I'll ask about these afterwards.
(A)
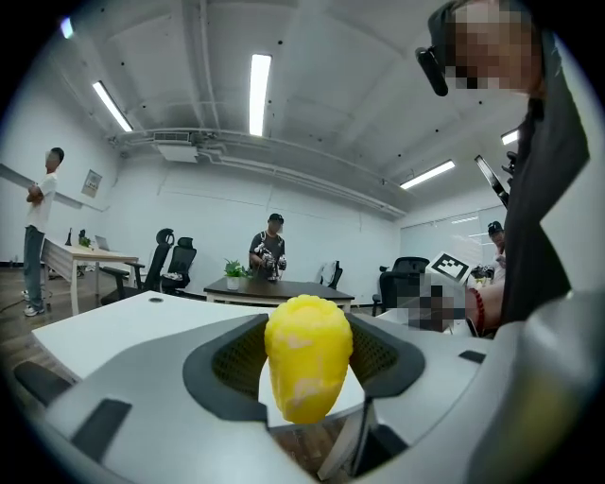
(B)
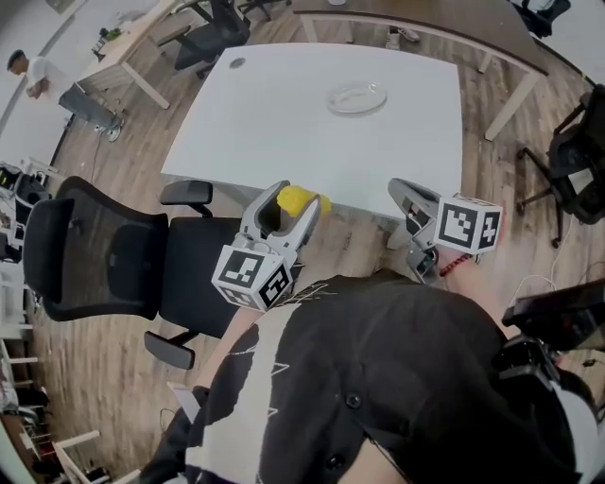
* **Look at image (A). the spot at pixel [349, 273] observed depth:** 3.44 meters
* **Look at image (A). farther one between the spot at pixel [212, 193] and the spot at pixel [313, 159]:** the spot at pixel [313, 159]
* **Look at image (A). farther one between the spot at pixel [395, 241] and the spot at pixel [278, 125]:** the spot at pixel [395, 241]
